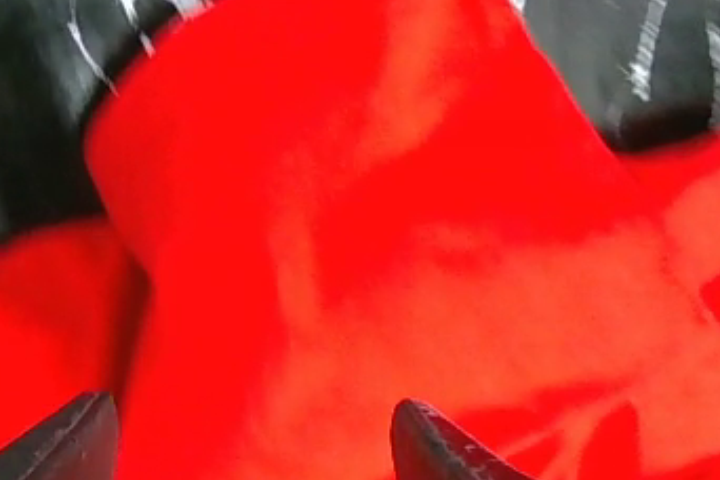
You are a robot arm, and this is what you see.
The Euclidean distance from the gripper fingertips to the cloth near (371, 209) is 6.6 centimeters.
